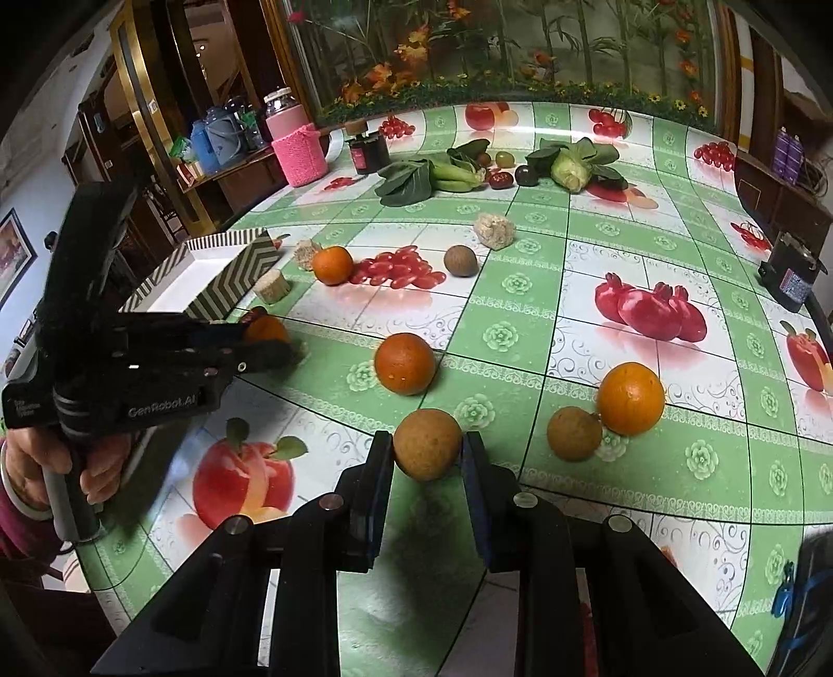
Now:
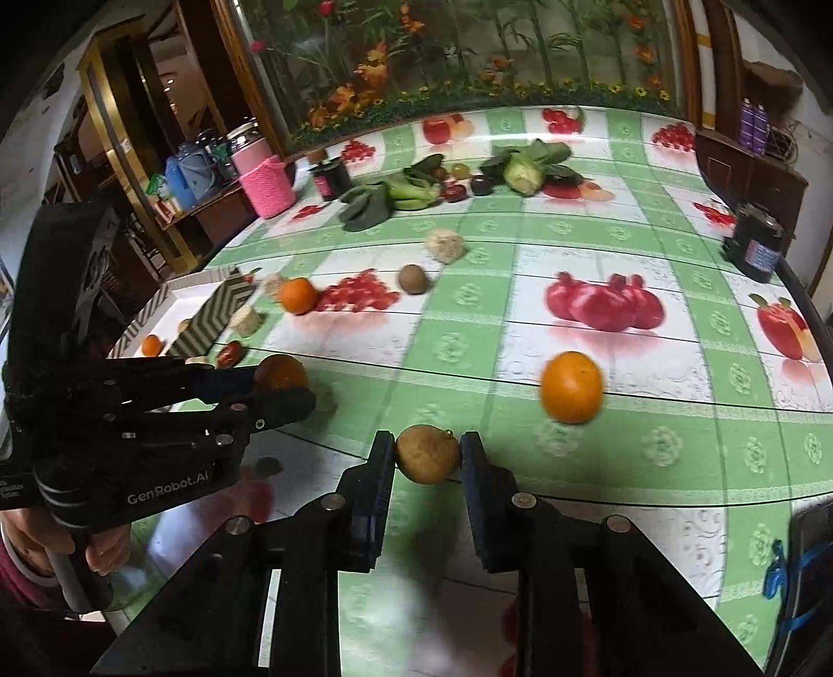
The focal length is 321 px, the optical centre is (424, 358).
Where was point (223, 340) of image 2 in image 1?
[244, 305]
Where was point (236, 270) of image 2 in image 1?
[265, 232]
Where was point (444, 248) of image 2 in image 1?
[493, 233]
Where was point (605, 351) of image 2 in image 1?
[653, 358]
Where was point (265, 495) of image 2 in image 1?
[284, 478]
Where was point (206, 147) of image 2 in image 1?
[234, 113]
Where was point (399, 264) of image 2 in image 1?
[445, 244]
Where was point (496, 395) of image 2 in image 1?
[547, 391]
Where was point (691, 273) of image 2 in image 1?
[730, 292]
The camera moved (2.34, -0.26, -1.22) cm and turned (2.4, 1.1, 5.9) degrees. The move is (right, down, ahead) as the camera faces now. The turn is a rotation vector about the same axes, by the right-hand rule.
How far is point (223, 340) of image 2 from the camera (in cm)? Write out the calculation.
Match in image 1: (244, 305)
Lens distortion: too large to triangulate
Estimated depth ≈ 27.1 cm
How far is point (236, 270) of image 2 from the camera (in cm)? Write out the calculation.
Match in image 1: (265, 232)
Lens distortion: too large to triangulate
Estimated depth ≈ 28.5 cm
